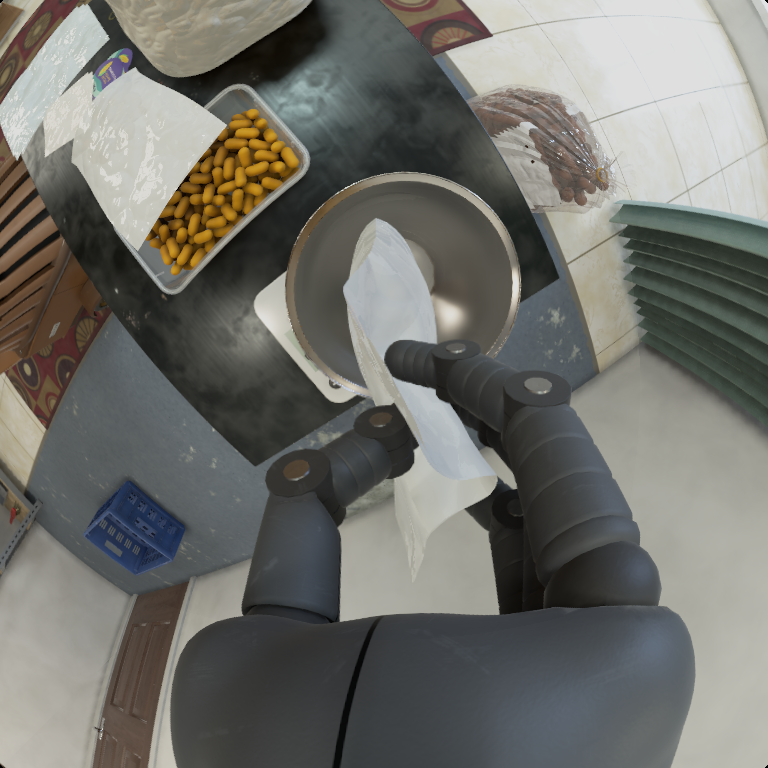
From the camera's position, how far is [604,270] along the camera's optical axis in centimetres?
69.8

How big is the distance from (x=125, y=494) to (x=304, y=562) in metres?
1.244

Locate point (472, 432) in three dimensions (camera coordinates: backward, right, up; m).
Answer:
(-0.900, 0.253, -0.138)

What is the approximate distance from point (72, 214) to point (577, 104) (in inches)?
40.88

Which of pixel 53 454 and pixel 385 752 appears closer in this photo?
pixel 385 752

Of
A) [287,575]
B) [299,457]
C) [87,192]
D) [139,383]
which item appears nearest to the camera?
[287,575]

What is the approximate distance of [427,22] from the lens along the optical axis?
39.0 cm

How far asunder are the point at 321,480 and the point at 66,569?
2.492 meters

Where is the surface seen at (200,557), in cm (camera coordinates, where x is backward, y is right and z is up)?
(-113.3, -80.6, -76.2)

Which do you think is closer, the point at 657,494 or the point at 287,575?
the point at 287,575

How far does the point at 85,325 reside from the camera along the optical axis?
0.637 meters

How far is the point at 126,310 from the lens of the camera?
1.103 feet

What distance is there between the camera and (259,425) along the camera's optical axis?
43.5cm

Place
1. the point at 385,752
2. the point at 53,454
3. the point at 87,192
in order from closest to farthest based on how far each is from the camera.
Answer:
1. the point at 385,752
2. the point at 87,192
3. the point at 53,454

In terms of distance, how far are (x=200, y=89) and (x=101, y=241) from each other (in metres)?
0.231

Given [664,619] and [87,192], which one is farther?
[87,192]

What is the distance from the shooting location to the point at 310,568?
0.065 metres

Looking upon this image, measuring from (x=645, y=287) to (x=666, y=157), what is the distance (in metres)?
0.461

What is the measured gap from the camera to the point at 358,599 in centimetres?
74.6

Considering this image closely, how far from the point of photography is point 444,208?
0.263 metres

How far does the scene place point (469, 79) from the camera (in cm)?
47.3

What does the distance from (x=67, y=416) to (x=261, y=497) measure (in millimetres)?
795

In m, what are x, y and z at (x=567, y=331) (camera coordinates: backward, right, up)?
(-0.775, 0.494, 0.141)
